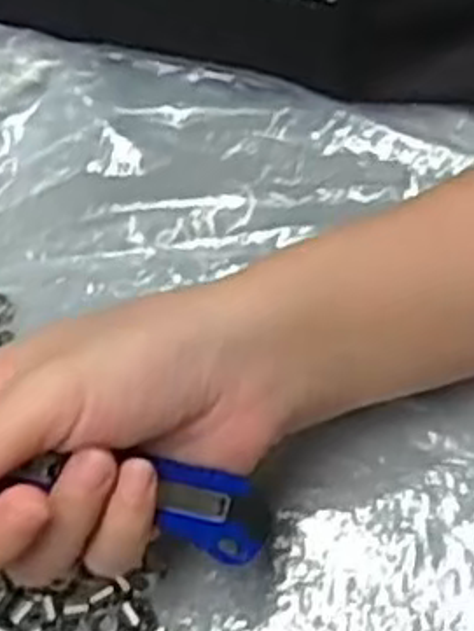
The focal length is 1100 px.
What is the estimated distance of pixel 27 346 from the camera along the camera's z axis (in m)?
0.315

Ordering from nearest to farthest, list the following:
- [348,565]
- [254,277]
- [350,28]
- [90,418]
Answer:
[90,418] → [254,277] → [348,565] → [350,28]

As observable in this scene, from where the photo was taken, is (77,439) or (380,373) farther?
(380,373)

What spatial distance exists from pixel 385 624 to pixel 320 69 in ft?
0.733

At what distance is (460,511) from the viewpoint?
36.9 cm

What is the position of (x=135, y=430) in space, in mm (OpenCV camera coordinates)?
(-29, 33, 310)

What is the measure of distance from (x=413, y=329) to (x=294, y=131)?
0.445ft

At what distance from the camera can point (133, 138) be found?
17.99 inches

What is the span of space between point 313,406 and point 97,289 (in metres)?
0.129

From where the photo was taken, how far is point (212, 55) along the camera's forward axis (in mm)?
469

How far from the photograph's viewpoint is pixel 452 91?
455 mm

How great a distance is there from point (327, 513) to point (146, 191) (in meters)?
0.150

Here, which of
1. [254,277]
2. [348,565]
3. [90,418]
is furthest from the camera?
[348,565]

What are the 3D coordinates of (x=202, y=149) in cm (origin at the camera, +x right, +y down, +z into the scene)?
(-1.4, -6.6, 45.0)

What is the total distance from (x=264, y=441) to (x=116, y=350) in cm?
5.7

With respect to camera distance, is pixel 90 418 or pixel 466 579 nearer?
pixel 90 418

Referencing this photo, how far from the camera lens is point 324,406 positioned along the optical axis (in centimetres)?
34.7

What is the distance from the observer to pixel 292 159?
0.443m

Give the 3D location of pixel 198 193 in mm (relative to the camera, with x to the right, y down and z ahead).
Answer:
(-15, -48, 443)

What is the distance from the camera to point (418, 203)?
0.360m

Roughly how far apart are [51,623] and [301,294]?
137 millimetres

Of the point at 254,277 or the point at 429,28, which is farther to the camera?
the point at 429,28

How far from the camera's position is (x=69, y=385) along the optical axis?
298 mm
